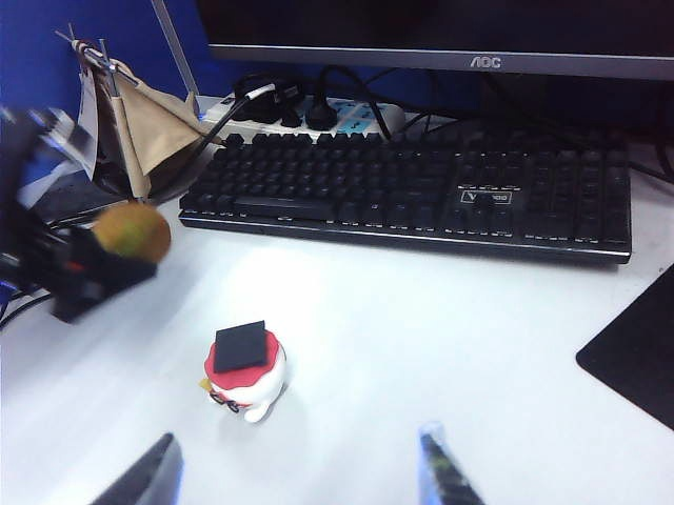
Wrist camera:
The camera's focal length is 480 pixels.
Q: quick q: the point at column 524, row 192 under 10 inches from the cam?
A: no
Q: Depth estimate for the point at column 448, row 168, please. I need it in inches.
A: 17.8 inches
Q: How far away from the viewer does the doll sit? I need it in inches.
A: 12.5 inches
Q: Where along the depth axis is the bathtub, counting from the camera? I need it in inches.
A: not in view
